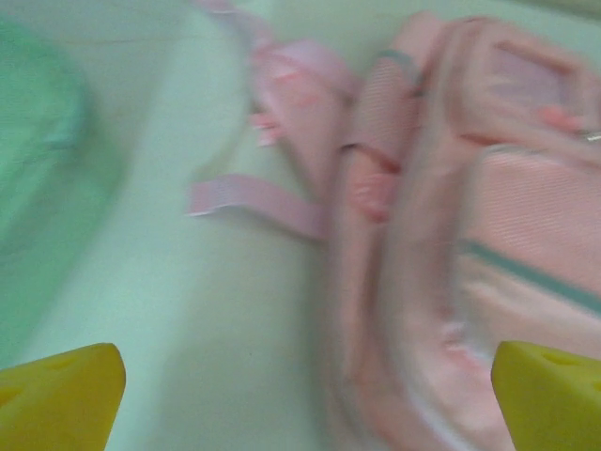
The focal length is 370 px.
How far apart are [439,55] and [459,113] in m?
0.073

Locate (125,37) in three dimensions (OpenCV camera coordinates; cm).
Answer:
(-14.5, -15.5, 30.1)

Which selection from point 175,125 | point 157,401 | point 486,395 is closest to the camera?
point 486,395

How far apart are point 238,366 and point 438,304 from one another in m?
0.132

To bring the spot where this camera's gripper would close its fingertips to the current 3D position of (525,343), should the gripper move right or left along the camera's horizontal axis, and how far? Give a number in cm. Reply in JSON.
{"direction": "right", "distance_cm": 5.2}

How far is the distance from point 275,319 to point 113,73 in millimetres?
228

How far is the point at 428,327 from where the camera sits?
0.184m

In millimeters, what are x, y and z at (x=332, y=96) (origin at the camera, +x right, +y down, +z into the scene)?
(26, -106, 303)

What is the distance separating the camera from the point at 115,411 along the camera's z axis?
0.093 m

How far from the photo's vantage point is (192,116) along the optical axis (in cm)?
29.0

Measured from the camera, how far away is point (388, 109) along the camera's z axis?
285 mm

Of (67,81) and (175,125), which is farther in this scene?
(175,125)

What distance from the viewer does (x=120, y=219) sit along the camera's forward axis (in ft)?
0.832

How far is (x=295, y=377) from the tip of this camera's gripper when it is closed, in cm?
16.5

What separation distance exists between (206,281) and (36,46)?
0.161 meters

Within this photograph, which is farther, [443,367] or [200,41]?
[200,41]

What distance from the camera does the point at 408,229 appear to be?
218mm

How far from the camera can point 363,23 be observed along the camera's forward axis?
0.361m

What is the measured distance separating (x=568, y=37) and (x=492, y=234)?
0.389 meters

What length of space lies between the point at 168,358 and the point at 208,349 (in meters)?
0.025

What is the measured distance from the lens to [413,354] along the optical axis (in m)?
0.181

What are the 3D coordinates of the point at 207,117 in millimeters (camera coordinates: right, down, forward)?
(-74, -85, 292)

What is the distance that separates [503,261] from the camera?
182 millimetres

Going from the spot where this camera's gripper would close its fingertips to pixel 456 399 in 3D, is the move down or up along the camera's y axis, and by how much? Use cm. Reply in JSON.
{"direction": "down", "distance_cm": 4.8}

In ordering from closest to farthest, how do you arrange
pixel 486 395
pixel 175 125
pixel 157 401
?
pixel 486 395
pixel 157 401
pixel 175 125

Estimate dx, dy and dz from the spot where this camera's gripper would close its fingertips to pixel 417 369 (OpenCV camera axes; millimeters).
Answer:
(55, 35, 85)
